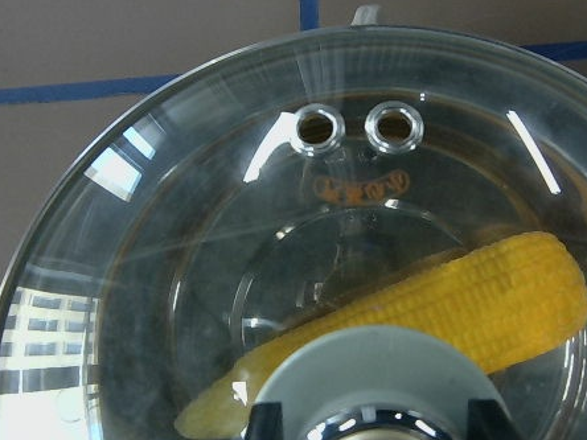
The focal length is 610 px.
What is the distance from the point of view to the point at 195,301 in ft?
0.907

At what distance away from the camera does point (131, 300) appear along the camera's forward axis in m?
0.253

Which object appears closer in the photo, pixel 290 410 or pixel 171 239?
pixel 290 410

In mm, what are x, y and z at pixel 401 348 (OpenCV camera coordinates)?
(29, 34, 162)

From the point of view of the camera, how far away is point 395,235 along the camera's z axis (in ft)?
0.957

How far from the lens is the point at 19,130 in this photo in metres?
0.354

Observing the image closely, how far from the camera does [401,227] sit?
0.291 m

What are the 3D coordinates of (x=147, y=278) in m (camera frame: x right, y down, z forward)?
(-0.060, 0.024, 0.257)

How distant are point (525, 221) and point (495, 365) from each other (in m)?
0.069

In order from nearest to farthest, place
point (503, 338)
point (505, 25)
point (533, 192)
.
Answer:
point (503, 338), point (533, 192), point (505, 25)

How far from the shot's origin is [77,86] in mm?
349

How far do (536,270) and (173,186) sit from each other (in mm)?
147

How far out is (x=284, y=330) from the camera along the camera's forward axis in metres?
0.289

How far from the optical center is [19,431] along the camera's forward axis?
0.213m

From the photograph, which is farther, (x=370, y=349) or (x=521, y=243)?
(x=521, y=243)

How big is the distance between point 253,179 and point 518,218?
0.122 metres

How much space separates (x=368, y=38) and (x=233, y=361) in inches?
6.11
